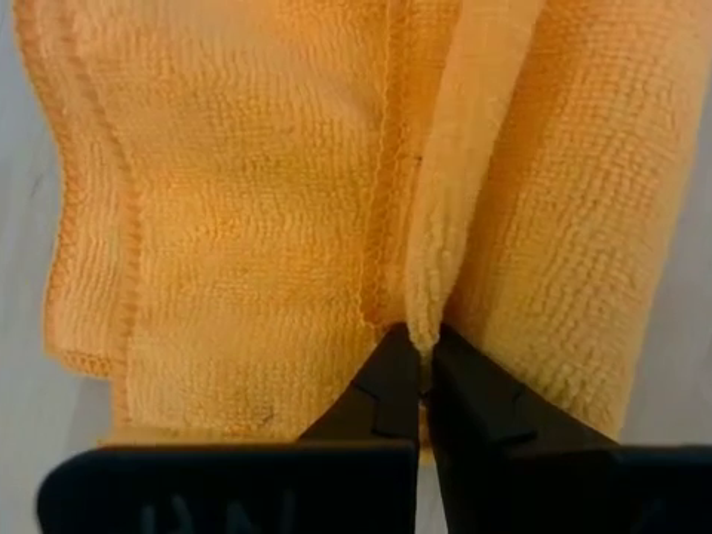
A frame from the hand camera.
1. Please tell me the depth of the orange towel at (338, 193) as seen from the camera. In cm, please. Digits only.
10.4
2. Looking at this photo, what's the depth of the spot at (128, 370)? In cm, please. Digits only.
11.1
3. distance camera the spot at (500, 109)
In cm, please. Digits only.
9.1
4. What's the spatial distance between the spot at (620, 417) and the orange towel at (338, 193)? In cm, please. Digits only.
7.4
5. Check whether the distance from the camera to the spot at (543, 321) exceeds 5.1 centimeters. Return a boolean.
true
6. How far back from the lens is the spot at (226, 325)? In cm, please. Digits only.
10.8
